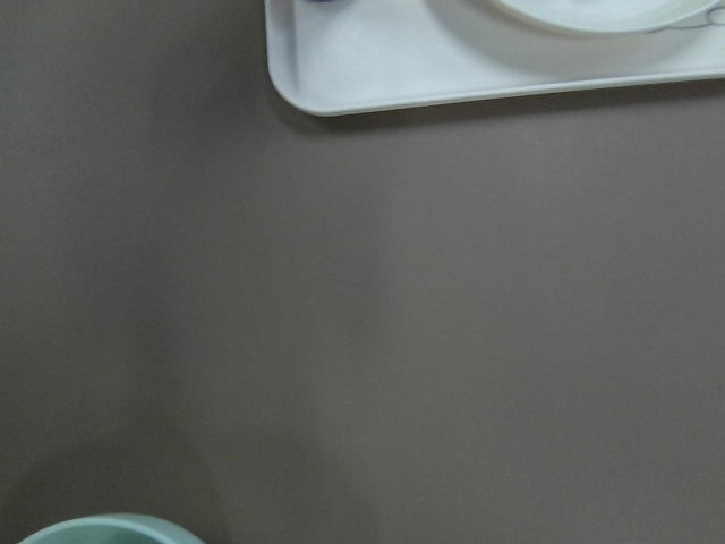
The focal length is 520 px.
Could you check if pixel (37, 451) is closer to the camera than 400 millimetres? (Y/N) Y.
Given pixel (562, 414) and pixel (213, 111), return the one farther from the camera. Pixel (213, 111).
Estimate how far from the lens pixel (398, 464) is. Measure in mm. 282 millimetres.
